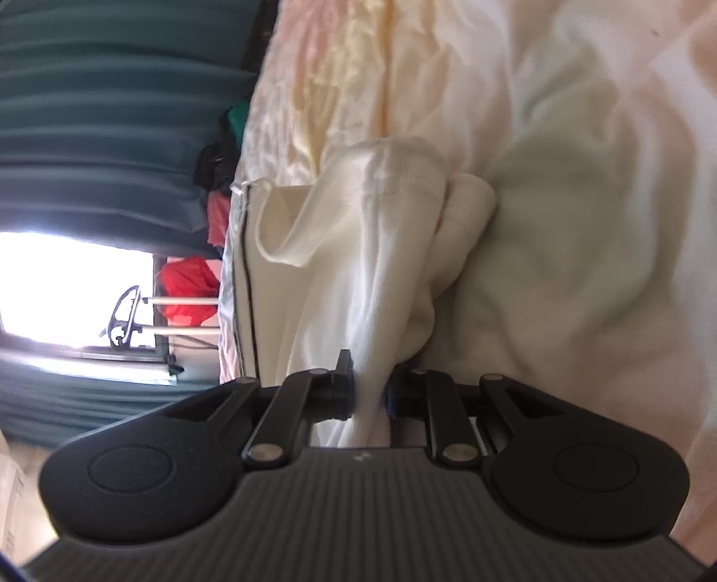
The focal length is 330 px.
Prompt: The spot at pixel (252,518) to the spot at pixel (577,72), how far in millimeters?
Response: roughly 152 mm

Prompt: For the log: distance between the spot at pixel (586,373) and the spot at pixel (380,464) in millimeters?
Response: roughly 75 mm

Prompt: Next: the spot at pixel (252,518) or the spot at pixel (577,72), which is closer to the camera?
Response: the spot at pixel (252,518)

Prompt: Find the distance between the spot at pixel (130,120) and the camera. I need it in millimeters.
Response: roughly 1083 mm

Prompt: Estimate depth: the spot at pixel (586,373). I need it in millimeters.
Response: roughly 87 mm

